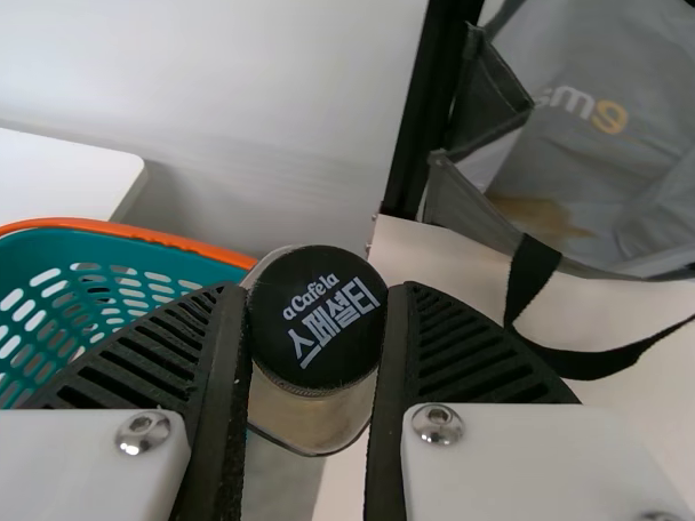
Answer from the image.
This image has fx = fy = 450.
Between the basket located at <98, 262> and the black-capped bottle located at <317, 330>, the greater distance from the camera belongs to the basket.
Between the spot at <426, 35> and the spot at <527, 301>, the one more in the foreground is the spot at <527, 301>.
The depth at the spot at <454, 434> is 6.7 centimeters.
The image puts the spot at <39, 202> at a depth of 60.1 centimeters.
